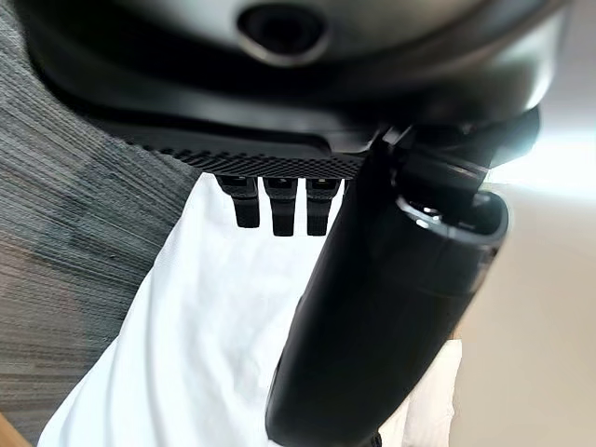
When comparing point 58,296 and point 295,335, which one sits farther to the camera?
point 58,296

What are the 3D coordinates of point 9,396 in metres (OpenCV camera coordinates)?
(-0.604, 0.324, 0.547)

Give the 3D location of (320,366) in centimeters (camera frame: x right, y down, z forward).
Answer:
(0.3, 3.8, 8.1)

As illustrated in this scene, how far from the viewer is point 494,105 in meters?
0.05

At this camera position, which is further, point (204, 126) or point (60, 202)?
point (60, 202)

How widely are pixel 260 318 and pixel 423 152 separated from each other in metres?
0.36

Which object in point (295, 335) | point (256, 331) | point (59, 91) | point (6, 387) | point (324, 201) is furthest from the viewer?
point (6, 387)

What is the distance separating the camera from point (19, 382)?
1.832 feet

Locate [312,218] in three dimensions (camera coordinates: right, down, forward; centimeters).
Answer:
(0.1, -1.0, 17.3)

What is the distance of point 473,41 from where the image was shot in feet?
0.14

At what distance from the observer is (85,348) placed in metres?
0.67

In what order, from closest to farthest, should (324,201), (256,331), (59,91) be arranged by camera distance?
(59,91)
(324,201)
(256,331)

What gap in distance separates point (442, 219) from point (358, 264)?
0.069 ft

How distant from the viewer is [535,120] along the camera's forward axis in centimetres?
6.0

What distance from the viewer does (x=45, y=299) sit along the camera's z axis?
0.58 metres

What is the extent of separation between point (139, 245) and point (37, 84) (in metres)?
0.38

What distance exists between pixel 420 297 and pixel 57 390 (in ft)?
2.90

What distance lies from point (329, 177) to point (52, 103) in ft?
2.29

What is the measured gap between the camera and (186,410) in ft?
1.14

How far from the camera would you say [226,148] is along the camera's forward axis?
7.1 centimetres

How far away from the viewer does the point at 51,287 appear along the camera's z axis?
23.11 inches

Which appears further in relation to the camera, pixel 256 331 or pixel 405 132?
pixel 256 331

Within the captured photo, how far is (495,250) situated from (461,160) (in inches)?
0.82
